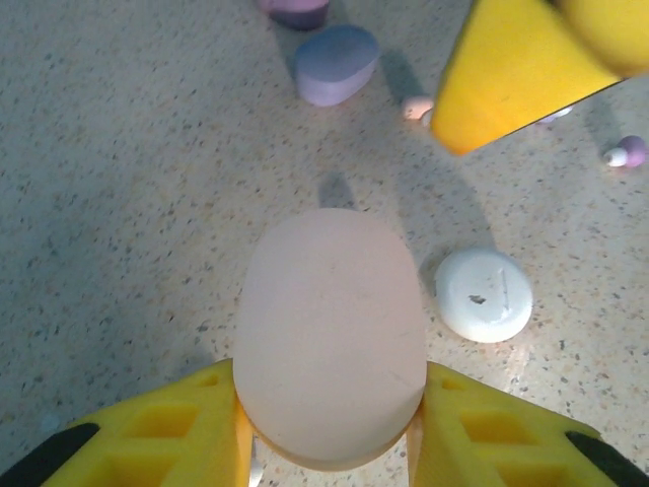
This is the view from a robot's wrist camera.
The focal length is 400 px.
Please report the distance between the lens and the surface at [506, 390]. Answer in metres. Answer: 0.193 m
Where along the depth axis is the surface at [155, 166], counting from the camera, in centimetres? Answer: 22.5 cm
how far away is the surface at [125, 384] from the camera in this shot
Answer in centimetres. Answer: 17.8 cm
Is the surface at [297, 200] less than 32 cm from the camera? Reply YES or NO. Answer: YES
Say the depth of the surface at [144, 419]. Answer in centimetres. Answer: 6.7 cm
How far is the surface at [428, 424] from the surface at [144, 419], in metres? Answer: 0.049 m
